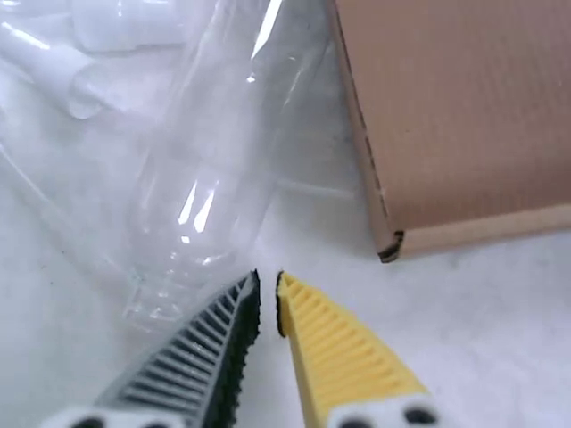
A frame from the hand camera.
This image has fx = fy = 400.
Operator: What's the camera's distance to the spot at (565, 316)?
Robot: 0.130 metres
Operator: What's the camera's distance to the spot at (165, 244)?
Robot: 0.148 metres
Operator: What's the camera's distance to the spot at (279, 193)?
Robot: 0.147 metres
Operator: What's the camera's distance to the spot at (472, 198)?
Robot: 0.135 metres
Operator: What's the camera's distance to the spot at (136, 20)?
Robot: 0.167 metres
